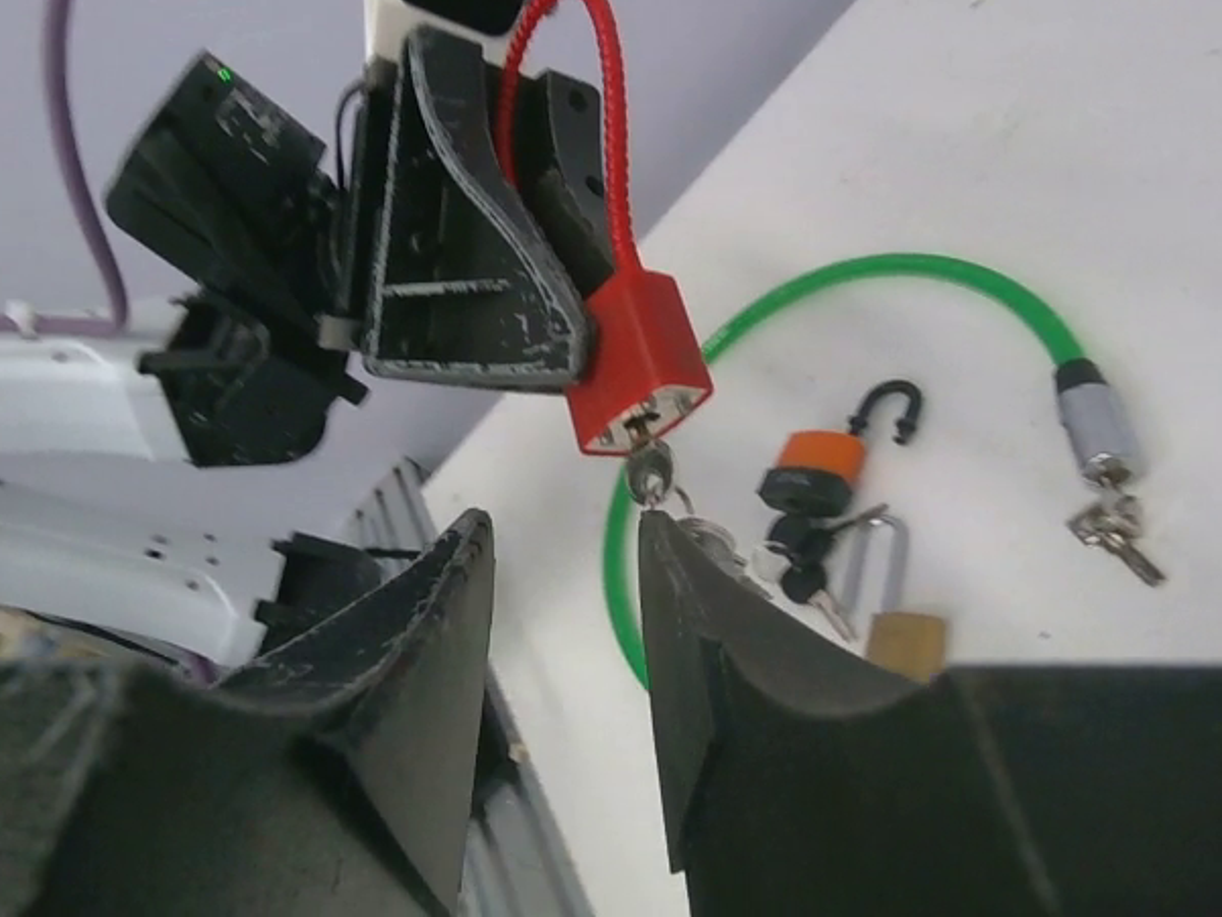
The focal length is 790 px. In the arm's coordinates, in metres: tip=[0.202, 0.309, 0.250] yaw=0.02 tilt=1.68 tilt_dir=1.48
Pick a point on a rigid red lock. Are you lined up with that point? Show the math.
Rigid red lock: at (649, 379)
Going straight down, the gripper lands at: (1036, 868)
Error right in the image ≈ 0.021 m, ignoring height (the point only appears left of the landing spot because of the viewpoint)
Error up in the image ≈ 0.030 m
Image right, in the arm's axes = (cos(yaw), sin(yaw)) = (cos(0.02), sin(0.02)) = (1.000, 0.020)
Image up, in the arm's axes = (-sin(yaw), cos(yaw)) = (-0.020, 1.000)
Move = error right × image right + error up × image up = 0.021 × (1.000, 0.020) + 0.030 × (-0.020, 1.000) = (0.020, 0.030) m
Target = tip + move = (0.202, 0.309) + (0.020, 0.030) = (0.222, 0.339) m
Distance to move = √(0.020² + 0.030²) = 0.036 m
Lined up (within 0.02 m)? 0.036 ≥ 0.02, so no
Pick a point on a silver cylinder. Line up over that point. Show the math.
Silver cylinder: at (1107, 450)
Going straight down, the gripper lands at: (1036, 868)
Error right in the image ≈ 0.090 m
Error up in the image ≈ 0.123 m
Image right, in the arm's axes = (cos(yaw), sin(yaw)) = (cos(0.02), sin(0.02)) = (1.000, 0.020)
Image up, in the arm's axes = (-sin(yaw), cos(yaw)) = (-0.020, 1.000)
Move = error right × image right + error up × image up = 0.090 × (1.000, 0.020) + 0.123 × (-0.020, 1.000) = (0.088, 0.125) m
Target = tip + move = (0.202, 0.309) + (0.088, 0.125) = (0.290, 0.434) m
Distance to move = √(0.088² + 0.125²) = 0.153 m
Lined up before moving (within 0.02 m)? 0.153 ≥ 0.02, so no
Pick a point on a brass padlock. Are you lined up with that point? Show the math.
Brass padlock: at (907, 641)
Going straight down, the gripper lands at: (1036, 868)
Error right in the image ≈ -0.010 m
Error up in the image ≈ 0.087 m
Image right, in the arm's axes = (cos(yaw), sin(yaw)) = (cos(0.02), sin(0.02)) = (1.000, 0.020)
Image up, in the arm's axes = (-sin(yaw), cos(yaw)) = (-0.020, 1.000)
Move = error right × image right + error up × image up = -0.010 × (1.000, 0.020) + 0.087 × (-0.020, 1.000) = (-0.012, 0.087) m
Target = tip + move = (0.202, 0.309) + (-0.012, 0.087) = (0.190, 0.396) m
Distance to move = √((-0.012)² + 0.087²) = 0.088 m
Lined up (within 0.02 m)? 0.088 ≥ 0.02, so no
